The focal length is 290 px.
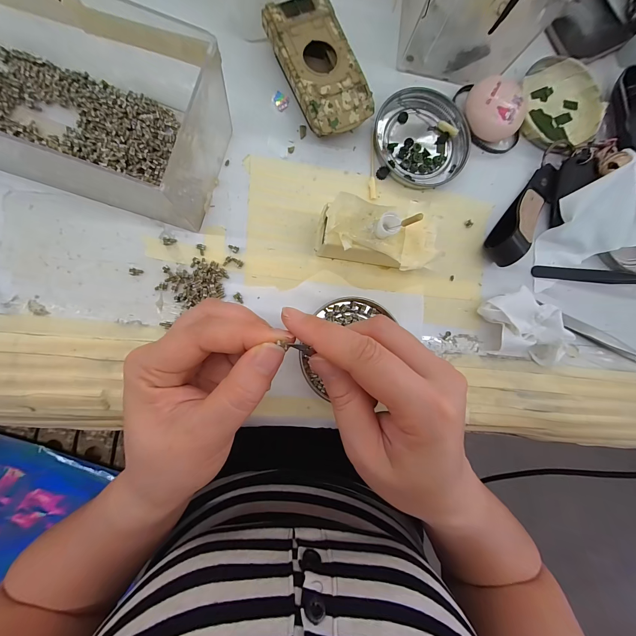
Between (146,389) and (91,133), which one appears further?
(91,133)

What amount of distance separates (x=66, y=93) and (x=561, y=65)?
39.8cm

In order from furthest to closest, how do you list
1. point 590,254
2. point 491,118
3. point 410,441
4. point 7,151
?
point 590,254
point 491,118
point 7,151
point 410,441

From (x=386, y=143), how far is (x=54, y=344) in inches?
11.18

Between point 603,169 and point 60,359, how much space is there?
429mm

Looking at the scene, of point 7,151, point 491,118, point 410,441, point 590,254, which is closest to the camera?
point 410,441

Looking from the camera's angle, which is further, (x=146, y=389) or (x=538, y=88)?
(x=538, y=88)

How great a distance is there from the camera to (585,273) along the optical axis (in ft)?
0.838

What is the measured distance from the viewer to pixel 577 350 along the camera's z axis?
252 mm

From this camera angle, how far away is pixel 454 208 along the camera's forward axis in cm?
24.2

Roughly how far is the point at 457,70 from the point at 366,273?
192 mm

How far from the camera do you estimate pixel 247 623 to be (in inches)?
6.22

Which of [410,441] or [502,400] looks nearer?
[410,441]

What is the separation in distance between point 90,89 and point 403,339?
269 millimetres

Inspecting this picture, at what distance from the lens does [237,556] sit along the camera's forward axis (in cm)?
18.8

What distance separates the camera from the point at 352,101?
0.213 metres

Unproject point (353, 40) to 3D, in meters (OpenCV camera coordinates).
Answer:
(0.029, -0.225, 0.235)

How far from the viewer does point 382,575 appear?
185mm

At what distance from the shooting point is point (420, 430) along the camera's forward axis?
0.418ft

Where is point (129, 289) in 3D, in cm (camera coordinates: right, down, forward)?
(-13.4, -2.0, 20.7)

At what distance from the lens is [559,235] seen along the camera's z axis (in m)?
0.243

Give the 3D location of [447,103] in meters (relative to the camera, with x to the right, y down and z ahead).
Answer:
(0.107, -0.177, 0.239)

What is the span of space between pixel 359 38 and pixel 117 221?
0.785 feet
